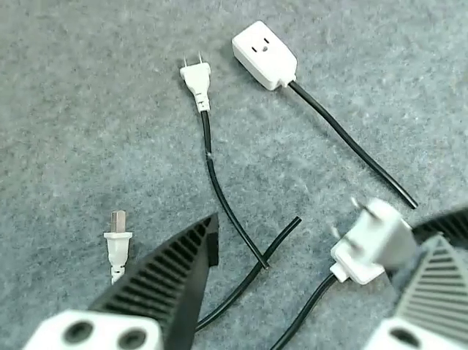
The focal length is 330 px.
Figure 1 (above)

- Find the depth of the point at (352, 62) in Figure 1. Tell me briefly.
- About 26 centimeters.
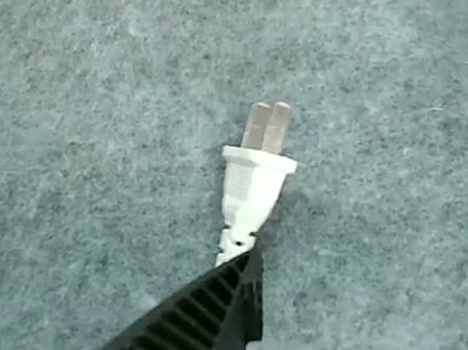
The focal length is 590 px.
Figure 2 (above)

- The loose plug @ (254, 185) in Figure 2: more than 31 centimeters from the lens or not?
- no
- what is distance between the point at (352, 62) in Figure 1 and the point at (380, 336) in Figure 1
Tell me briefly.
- 24 centimeters
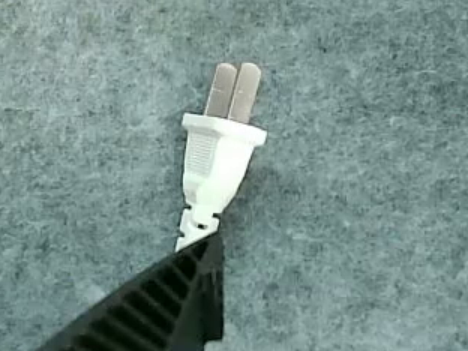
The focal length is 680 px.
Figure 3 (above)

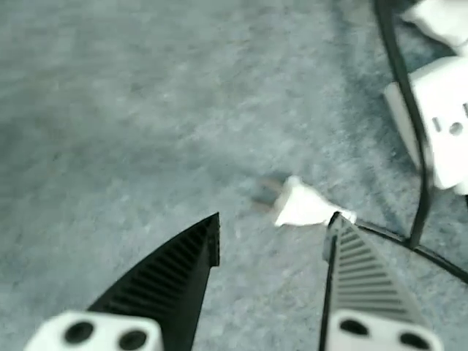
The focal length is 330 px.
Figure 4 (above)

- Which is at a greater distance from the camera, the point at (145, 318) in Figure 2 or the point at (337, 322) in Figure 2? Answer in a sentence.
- The point at (337, 322) in Figure 2 lies farther out.
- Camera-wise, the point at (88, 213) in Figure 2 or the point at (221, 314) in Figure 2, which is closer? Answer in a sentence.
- The point at (221, 314) in Figure 2 is closer to the camera.
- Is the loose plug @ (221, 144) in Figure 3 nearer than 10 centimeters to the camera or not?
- no
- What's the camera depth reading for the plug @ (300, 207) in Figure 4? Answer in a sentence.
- The plug @ (300, 207) in Figure 4 sits about 15 centimeters away.
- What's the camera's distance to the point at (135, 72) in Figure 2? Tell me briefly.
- Roughly 20 centimeters from the viewpoint.
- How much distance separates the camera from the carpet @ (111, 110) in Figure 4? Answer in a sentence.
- The carpet @ (111, 110) in Figure 4 sits about 15 centimeters away.
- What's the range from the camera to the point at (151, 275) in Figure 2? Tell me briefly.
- About 18 centimeters.
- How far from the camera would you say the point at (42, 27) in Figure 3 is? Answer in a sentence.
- I'd say 20 centimeters.
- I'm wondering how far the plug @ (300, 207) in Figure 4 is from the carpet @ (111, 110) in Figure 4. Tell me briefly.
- About 10 centimeters.
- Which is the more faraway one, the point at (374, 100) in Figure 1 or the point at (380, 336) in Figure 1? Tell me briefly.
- Probably the point at (374, 100) in Figure 1.
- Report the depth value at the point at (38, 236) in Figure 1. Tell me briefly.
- 25 centimeters from the camera.
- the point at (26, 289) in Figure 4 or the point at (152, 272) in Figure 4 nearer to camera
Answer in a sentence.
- The point at (152, 272) in Figure 4 is closest.
